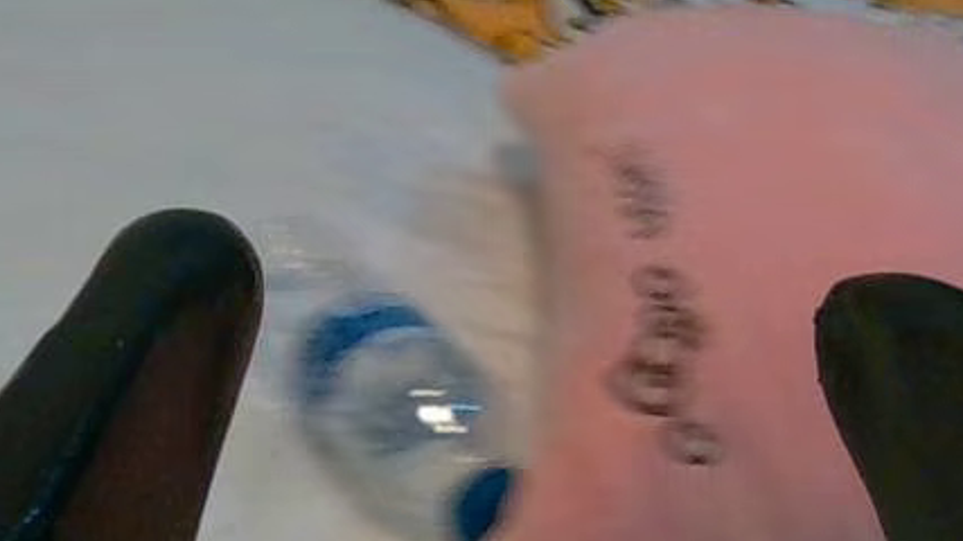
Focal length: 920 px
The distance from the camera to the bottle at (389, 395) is 32.6 cm.
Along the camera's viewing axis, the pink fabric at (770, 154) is 31.8 cm out.
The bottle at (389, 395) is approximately 6.3 cm in width.
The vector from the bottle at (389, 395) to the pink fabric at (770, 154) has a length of 15.7 cm.
